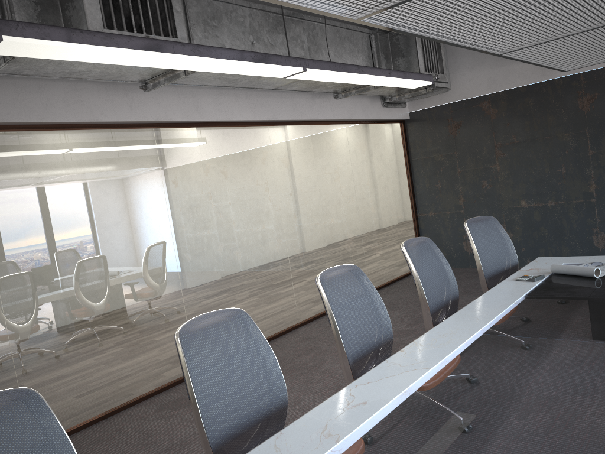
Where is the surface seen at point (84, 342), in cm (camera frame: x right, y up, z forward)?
(-178, -94, 427)

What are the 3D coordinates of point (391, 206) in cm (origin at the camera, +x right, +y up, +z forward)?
(136, 32, 800)

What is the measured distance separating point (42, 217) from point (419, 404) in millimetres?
3295

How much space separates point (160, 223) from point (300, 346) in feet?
6.31

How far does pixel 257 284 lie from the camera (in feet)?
18.9

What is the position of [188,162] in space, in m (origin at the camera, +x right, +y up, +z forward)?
(-1.12, 0.64, 5.18)

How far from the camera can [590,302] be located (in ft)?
9.92

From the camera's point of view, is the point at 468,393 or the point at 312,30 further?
the point at 312,30

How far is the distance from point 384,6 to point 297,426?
65.4 inches

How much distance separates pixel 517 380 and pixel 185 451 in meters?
2.37

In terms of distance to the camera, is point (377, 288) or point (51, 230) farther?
point (377, 288)

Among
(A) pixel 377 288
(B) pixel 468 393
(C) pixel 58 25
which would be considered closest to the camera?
(B) pixel 468 393

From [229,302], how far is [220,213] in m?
0.93

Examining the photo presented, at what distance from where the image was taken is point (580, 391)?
1968mm

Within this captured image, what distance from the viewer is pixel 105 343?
173 inches

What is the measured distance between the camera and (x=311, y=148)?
6636 mm

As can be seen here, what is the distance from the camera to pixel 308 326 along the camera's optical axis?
620 centimetres

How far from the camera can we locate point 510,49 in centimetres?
330

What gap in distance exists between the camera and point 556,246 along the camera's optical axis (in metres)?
7.24

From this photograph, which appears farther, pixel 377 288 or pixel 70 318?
pixel 377 288

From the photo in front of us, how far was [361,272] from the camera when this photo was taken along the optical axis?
3.13m

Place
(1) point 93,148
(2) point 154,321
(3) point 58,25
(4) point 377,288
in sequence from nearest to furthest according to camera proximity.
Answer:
(3) point 58,25, (1) point 93,148, (2) point 154,321, (4) point 377,288

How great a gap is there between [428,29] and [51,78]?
300 cm
